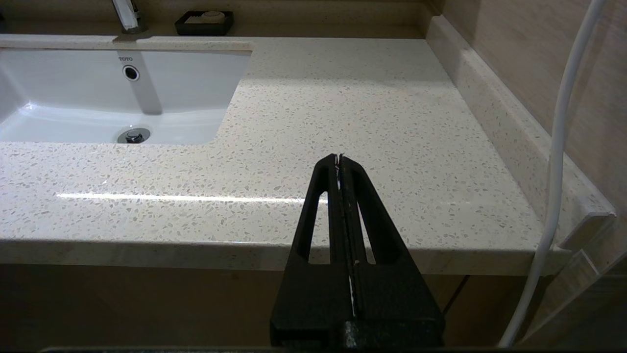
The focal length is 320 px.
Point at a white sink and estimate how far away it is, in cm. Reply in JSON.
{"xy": [64, 92], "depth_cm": 57.1}
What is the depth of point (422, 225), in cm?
24.1
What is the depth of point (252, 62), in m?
0.466
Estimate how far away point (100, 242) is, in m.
0.234
